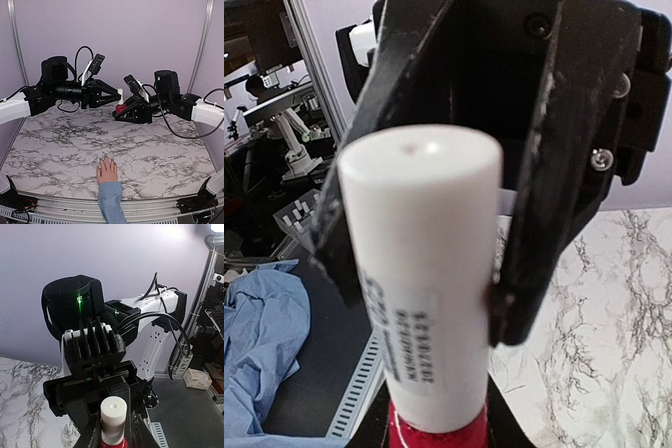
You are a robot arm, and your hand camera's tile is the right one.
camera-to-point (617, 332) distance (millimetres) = 422
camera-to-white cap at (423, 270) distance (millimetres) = 38
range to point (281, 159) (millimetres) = 3189
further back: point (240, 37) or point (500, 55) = point (240, 37)
